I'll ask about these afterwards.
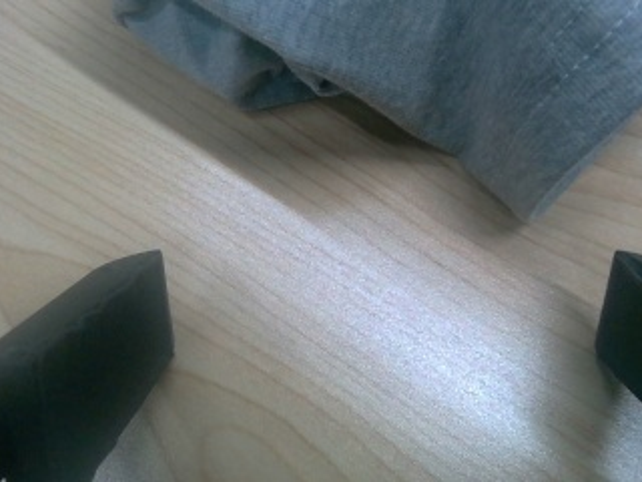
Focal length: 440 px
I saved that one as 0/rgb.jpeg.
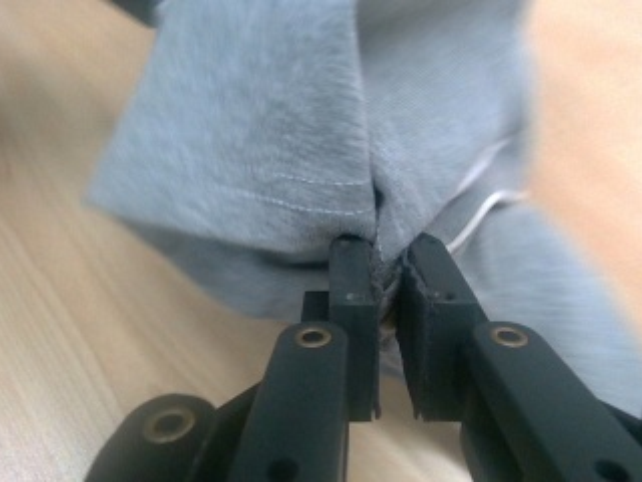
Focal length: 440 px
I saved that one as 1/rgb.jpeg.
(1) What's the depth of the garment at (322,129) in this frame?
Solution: 10.2cm
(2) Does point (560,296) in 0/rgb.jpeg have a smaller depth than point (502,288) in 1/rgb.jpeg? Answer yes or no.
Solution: yes
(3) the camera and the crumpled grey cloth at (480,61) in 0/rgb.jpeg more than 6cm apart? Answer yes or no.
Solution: yes
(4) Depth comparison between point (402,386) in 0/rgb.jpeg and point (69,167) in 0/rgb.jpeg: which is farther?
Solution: point (69,167) in 0/rgb.jpeg
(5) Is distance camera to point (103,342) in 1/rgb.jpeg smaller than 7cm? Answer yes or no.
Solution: no
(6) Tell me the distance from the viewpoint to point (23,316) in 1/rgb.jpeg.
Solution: 18.2cm
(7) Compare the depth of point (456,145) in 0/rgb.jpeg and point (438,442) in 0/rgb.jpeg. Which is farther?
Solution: point (456,145) in 0/rgb.jpeg
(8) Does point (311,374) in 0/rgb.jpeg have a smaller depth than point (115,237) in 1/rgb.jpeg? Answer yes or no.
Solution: yes
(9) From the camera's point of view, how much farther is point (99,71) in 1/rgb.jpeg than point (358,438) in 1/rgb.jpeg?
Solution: 10.0cm
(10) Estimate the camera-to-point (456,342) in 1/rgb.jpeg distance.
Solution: 7.6cm
